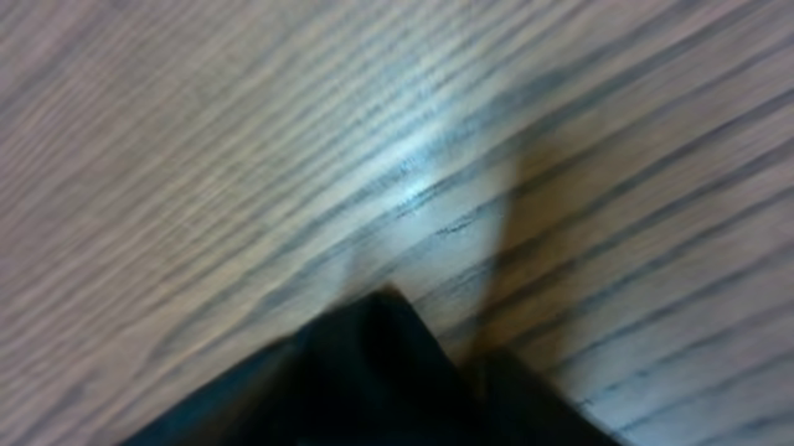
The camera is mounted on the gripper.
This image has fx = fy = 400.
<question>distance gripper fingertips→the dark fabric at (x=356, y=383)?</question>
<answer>1.5 cm.</answer>
